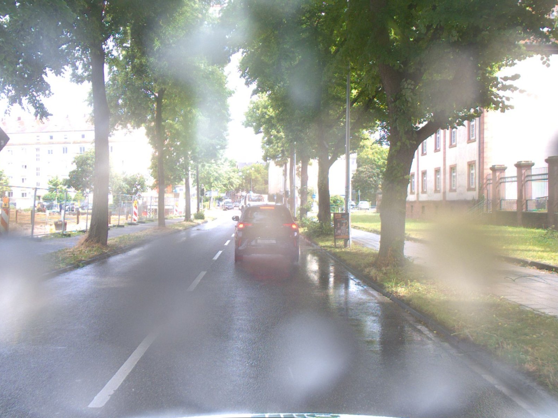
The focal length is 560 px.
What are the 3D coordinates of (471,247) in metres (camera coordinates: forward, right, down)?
(19.72, 6.68, 1.28)

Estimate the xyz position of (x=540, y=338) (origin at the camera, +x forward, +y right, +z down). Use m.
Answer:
(6.30, 2.89, 1.36)

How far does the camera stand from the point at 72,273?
14.2 m

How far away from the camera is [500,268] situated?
13.6m

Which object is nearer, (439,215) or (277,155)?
(439,215)

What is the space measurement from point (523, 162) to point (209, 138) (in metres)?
24.2

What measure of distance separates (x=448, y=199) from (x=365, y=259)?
31.4 meters

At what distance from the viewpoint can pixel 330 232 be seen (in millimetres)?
24872

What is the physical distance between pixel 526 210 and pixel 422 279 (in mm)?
24610

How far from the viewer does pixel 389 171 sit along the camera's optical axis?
41.8ft

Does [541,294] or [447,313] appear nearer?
[447,313]

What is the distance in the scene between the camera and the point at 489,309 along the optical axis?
857 centimetres

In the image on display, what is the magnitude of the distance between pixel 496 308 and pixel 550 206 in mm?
24335

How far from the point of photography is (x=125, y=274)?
13.4 meters

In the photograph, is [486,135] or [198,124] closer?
[486,135]

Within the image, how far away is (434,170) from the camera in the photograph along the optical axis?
48830 mm

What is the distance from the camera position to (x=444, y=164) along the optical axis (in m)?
46.4

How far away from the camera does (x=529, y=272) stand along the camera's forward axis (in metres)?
12.6

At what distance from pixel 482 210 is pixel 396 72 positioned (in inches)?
1149

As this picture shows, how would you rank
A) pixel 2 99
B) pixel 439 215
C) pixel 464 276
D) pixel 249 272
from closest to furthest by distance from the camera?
pixel 464 276 < pixel 249 272 < pixel 2 99 < pixel 439 215

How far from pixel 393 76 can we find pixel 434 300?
5705 millimetres

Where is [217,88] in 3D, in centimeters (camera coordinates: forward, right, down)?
(3221, -353, -662)

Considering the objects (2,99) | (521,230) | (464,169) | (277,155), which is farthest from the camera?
(277,155)
